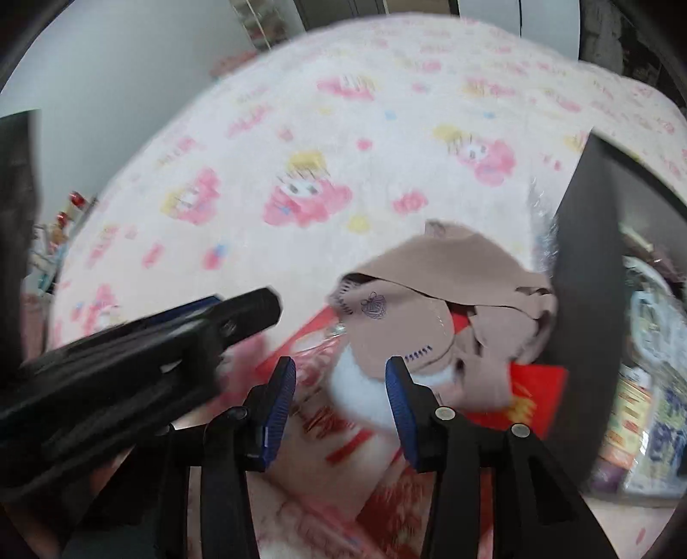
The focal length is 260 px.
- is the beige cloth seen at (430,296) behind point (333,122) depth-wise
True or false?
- False.
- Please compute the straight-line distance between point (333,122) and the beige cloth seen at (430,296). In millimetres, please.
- My estimate is 247 mm.
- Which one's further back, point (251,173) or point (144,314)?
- Probably point (251,173).
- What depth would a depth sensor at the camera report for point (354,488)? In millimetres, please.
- It's roughly 140 mm from the lens.
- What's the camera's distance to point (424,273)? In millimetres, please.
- Roughly 172 mm.
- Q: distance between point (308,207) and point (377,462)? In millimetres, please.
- Best guess: 215 mm.
